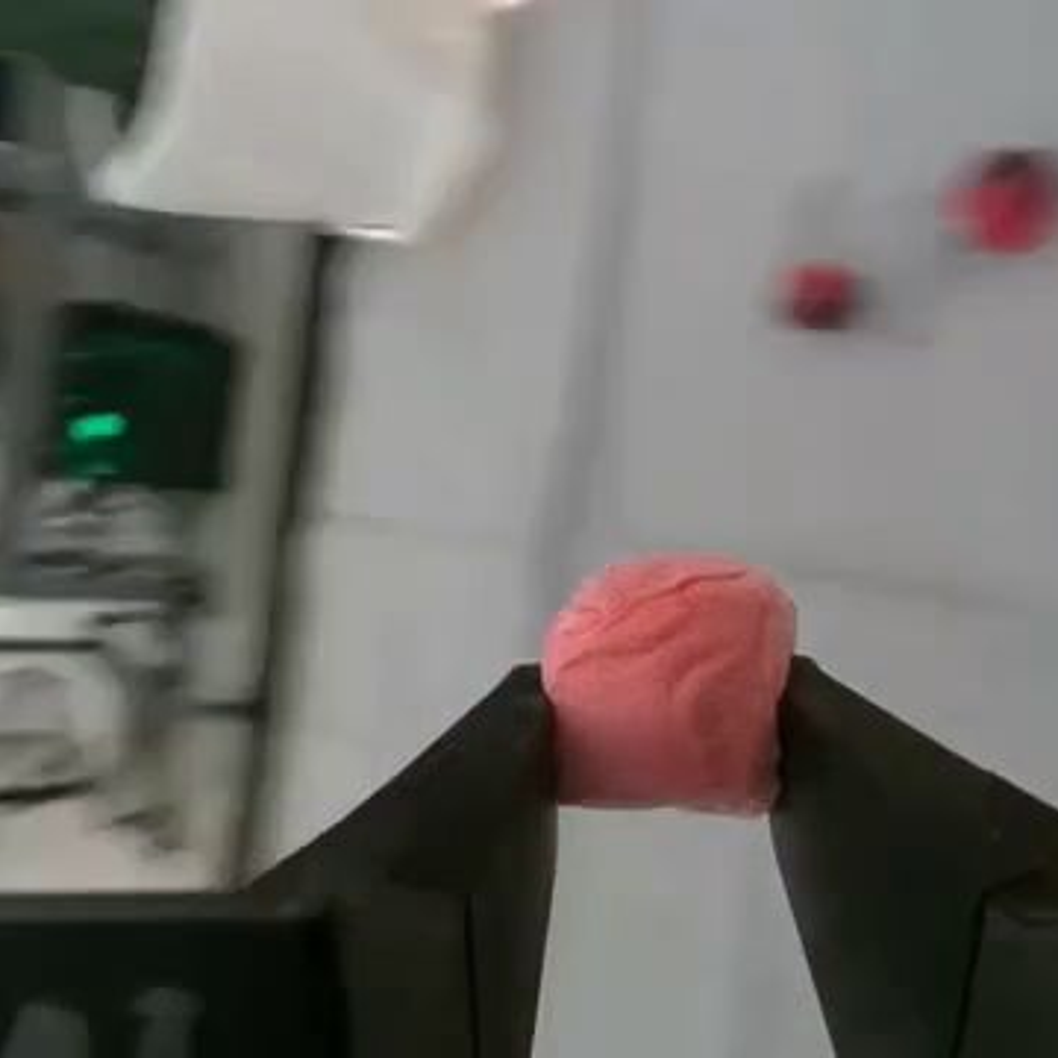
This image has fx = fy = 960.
Quick check: width of the small pink toy fruit (inches)? No need to be exact.
1
